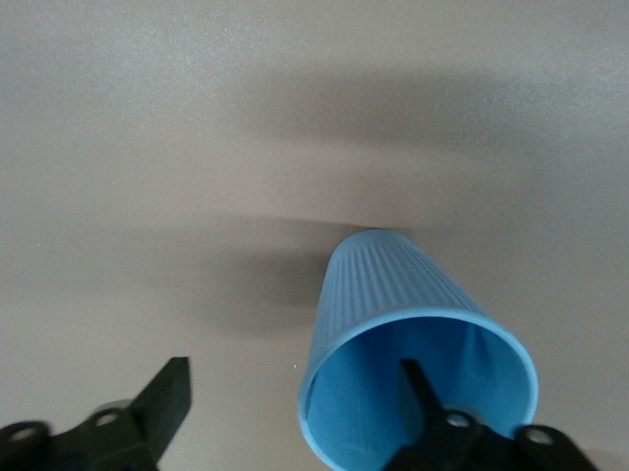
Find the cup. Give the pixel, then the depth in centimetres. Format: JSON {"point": [393, 295], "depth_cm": 13.4}
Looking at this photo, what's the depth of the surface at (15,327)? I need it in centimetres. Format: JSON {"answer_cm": 24.6}
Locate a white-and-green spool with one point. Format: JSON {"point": null}
